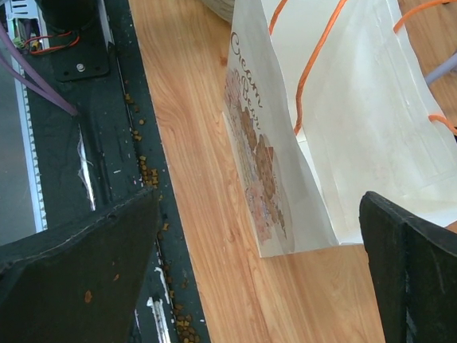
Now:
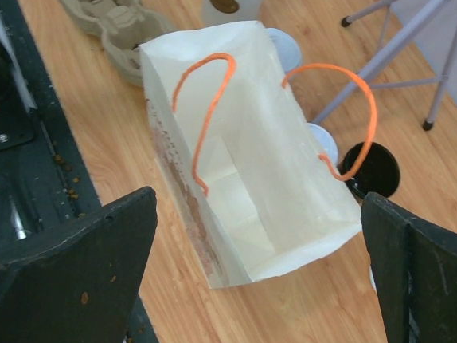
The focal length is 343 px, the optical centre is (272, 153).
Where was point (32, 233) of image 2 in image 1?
[94, 165]
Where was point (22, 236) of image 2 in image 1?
[84, 168]
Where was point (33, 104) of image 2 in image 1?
[111, 40]
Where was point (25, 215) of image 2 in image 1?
[89, 147]
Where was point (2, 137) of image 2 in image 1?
[80, 67]
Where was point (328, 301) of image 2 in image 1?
hidden
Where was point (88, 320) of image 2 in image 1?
on the gripper
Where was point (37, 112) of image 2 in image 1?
[114, 47]
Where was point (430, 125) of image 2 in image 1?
out of view
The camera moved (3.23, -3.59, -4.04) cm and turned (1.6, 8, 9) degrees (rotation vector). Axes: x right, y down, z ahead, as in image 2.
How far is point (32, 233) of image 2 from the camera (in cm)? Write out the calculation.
In image 1: (94, 165)
Lens distortion: small
Corrected for the turn = (94, 165) rotated by (-1.6, -8, -9) degrees = (33, 210)
Shift in y = 210 - 233 = -23 px
Pixels from centre = 210 - 153 = 57 px
Depth = (focal length * move down - pixels from centre * move ahead) / shift = (343 * (-3.59) - 57 * (-4.04)) / (-23) = (-1231.37 - (-230.28)) / (-23) = -1001.09 / (-23) = 43.5 cm
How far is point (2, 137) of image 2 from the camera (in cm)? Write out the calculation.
In image 1: (80, 67)
Lens distortion: small
Corrected for the turn = (80, 67) rotated by (-1.6, -8, -9) degrees = (1, 107)
Shift in y = 107 - 137 = -30 px
Pixels from centre = 107 - 153 = -46 px
Depth = (focal length * move down - pixels from centre * move ahead) / shift = (343 * (-3.59) - (-46) * (-4.04)) / (-30) = (-1231.37 - 185.84) / (-30) = -1417.21 / (-30) = 47.2 cm
